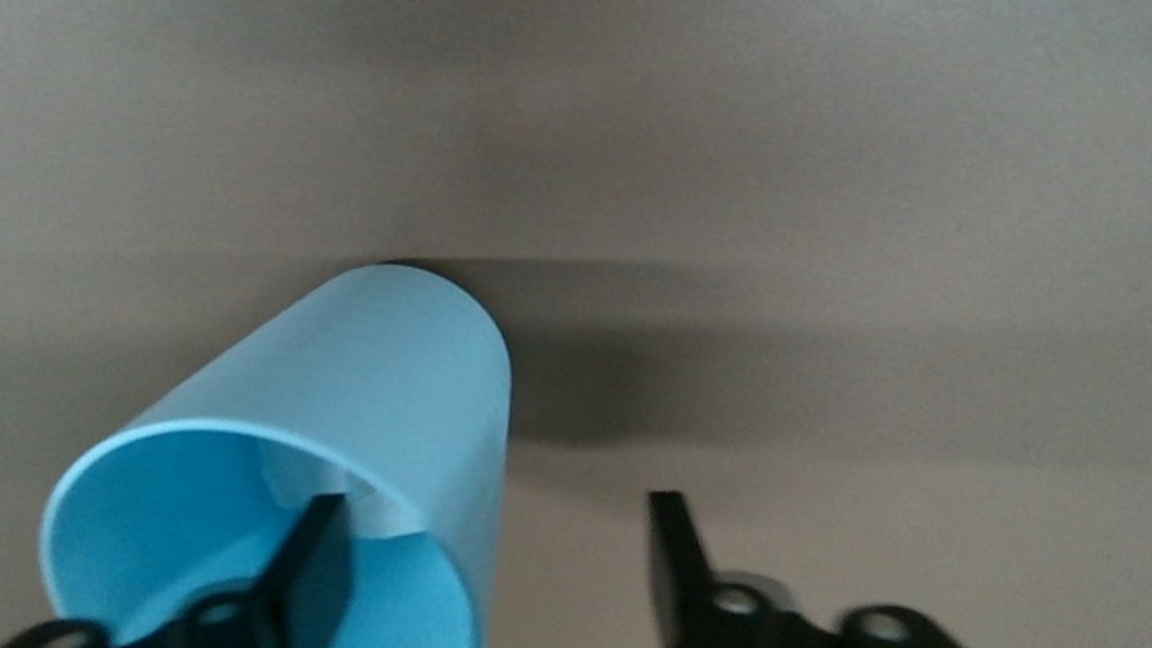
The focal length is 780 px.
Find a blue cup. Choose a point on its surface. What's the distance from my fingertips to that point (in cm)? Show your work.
Where the fingertips would meet: at (499, 522), depth ≈ 16.4 cm
Blue cup: at (370, 396), depth ≈ 13.4 cm
Forward = object depth - fingertip depth = 13.4 - 16.4 = -3.0 cm
Right of the fingertips ≈ -2.0 cm
Down from the fingertips ≈ -3.3 cm
Distance = √(forward² + right² + down²) = √((-3.0)² + (-2.0)² + (-3.3)²) = 4.9 cm
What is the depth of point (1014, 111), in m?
0.160
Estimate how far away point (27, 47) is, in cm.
18.4
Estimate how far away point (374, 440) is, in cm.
12.5
